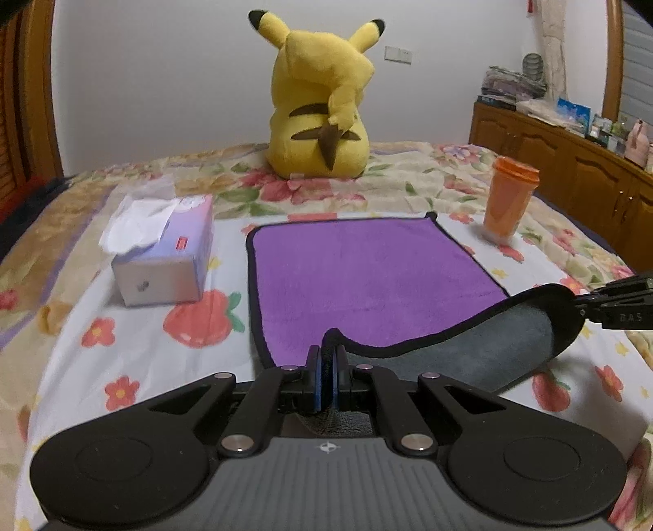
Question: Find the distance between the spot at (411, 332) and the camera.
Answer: The range from the camera to the spot at (411, 332) is 27.1cm.

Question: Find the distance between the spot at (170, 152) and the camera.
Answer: The range from the camera to the spot at (170, 152) is 137.9cm.

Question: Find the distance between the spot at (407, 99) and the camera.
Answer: The range from the camera to the spot at (407, 99) is 151.9cm.

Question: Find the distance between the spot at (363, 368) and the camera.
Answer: The range from the camera to the spot at (363, 368) is 10.5cm.

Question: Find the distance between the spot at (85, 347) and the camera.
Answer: The range from the camera to the spot at (85, 347) is 21.3cm.

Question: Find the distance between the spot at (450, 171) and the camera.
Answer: The range from the camera to the spot at (450, 171) is 81.1cm.

